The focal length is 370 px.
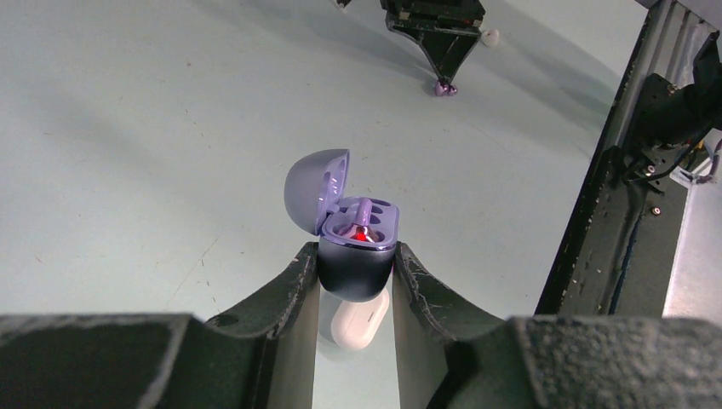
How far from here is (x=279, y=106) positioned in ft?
1.302

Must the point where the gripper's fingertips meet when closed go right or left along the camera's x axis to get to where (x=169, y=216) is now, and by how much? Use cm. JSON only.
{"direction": "left", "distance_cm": 17.6}

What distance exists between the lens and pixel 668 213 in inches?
18.60

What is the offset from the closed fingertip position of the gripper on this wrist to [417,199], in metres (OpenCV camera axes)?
(0.060, -0.025, 0.250)

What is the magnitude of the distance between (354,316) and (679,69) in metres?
0.739

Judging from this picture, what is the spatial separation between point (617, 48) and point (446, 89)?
0.336 m

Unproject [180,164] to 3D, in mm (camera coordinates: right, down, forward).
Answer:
(-177, -39, 351)

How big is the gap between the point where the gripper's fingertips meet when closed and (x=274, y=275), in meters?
0.211

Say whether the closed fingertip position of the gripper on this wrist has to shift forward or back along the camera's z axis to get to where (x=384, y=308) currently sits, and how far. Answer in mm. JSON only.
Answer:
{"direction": "back", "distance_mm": 68}

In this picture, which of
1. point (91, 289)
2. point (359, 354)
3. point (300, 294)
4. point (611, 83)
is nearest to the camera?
point (300, 294)

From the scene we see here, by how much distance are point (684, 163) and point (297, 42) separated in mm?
554

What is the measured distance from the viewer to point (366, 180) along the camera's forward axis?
0.392 metres

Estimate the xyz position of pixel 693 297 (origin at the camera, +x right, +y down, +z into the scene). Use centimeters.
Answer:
(39.9, 11.2, 43.9)

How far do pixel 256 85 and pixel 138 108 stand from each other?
118mm

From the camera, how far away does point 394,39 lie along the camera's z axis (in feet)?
1.530

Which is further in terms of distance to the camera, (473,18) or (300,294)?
(473,18)

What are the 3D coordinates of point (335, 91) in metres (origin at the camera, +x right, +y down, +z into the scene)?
(-0.033, -0.130, 0.420)

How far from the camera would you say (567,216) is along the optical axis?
439mm

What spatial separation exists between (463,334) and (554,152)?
502 millimetres

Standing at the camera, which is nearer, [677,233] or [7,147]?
[7,147]

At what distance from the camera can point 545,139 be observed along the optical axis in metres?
0.472

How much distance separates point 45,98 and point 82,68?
0.145ft

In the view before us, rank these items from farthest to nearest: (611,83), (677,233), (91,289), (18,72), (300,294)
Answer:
(611,83) > (677,233) > (18,72) > (91,289) > (300,294)

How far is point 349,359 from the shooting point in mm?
318

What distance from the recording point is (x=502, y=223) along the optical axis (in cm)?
41.5

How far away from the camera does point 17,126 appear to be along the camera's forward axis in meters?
0.328

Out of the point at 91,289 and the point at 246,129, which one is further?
the point at 246,129
